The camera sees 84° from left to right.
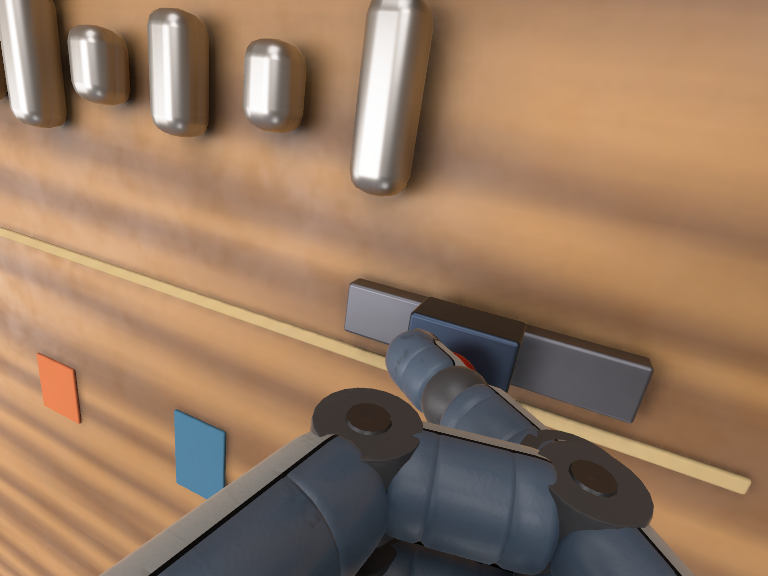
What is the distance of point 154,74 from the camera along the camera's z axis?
0.213 meters

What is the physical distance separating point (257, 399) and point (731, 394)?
0.825 feet

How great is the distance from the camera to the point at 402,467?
6.1cm

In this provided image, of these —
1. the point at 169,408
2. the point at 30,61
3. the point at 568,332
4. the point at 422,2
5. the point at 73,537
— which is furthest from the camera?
the point at 73,537

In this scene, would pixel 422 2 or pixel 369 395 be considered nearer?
pixel 369 395

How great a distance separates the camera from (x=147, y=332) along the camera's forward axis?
308 mm

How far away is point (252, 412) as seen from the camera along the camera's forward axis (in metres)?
0.287

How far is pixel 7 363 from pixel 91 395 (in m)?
0.117

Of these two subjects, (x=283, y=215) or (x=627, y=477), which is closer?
(x=627, y=477)

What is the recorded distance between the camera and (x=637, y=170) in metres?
0.166

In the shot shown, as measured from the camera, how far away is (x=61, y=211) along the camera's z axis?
1.018ft

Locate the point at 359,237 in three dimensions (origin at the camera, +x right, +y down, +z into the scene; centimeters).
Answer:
(-1.3, -2.6, 22.1)

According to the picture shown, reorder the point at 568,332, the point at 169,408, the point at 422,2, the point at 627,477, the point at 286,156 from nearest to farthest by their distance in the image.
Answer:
the point at 627,477, the point at 422,2, the point at 568,332, the point at 286,156, the point at 169,408

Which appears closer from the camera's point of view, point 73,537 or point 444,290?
point 444,290

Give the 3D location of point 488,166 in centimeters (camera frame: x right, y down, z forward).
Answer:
(4.6, -5.3, 18.7)

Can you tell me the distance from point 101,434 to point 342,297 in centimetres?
28.6

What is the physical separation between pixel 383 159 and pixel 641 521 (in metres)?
0.153

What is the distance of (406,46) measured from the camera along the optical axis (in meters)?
0.164

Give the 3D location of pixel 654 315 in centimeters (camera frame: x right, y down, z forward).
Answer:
(11.2, 1.1, 17.7)

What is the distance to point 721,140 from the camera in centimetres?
15.4

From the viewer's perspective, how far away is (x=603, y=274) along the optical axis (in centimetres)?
18.0

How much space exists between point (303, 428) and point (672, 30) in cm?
26.7

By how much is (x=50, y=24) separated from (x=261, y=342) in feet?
0.750
